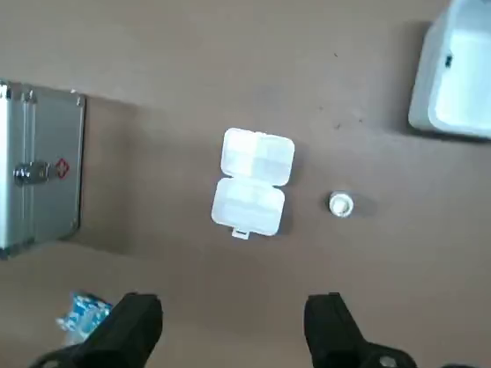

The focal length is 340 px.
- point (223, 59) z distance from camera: 53 cm
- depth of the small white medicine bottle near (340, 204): 48 cm
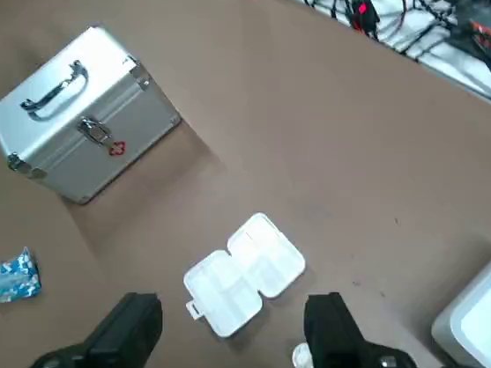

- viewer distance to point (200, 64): 71 cm
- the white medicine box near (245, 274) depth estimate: 48 cm
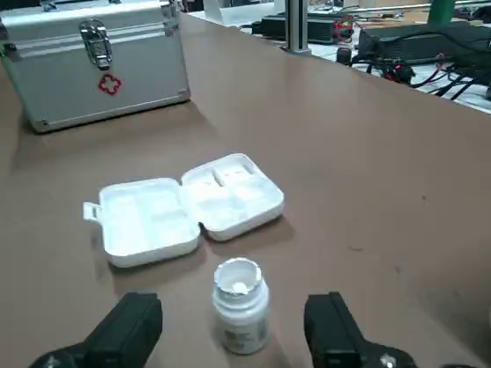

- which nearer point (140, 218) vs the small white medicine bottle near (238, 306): The small white medicine bottle near (238, 306)
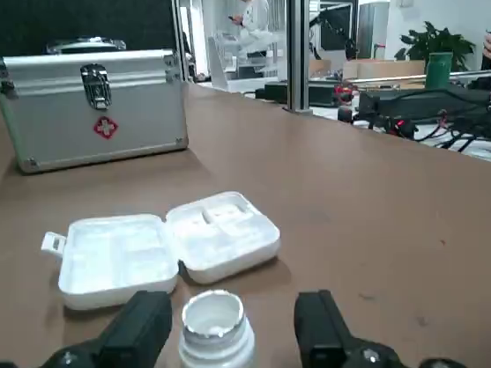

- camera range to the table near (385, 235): 29 cm
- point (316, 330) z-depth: 12 cm
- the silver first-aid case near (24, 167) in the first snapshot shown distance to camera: 49 cm
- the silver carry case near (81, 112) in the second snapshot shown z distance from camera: 51 cm
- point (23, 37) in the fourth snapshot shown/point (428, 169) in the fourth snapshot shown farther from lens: Point (23, 37) in the fourth snapshot shown
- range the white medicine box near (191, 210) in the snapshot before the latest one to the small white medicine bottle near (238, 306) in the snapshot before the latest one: 14 cm
